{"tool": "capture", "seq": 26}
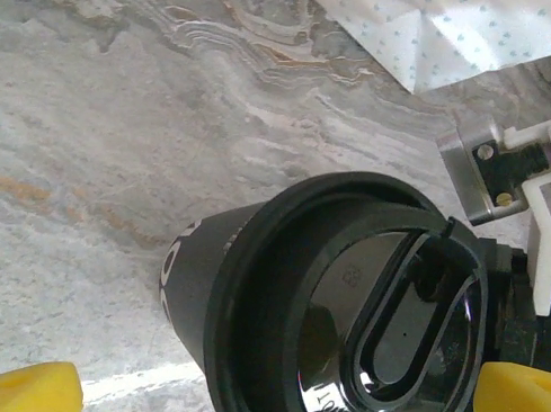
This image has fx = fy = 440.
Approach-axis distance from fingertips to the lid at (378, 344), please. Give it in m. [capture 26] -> 0.030 m.
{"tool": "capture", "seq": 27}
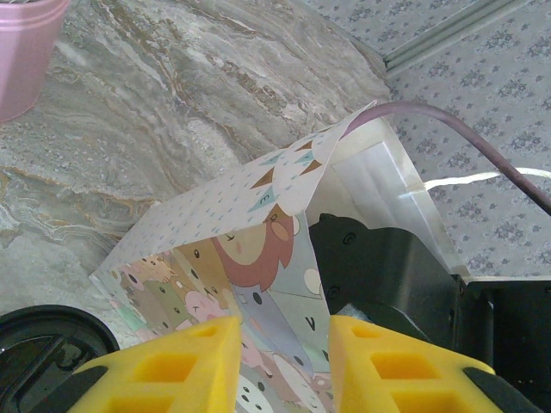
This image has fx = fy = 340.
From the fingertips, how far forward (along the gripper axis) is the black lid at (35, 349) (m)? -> 0.059 m.
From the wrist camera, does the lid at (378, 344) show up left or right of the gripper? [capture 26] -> Right.
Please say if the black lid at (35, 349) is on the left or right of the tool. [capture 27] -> Left.
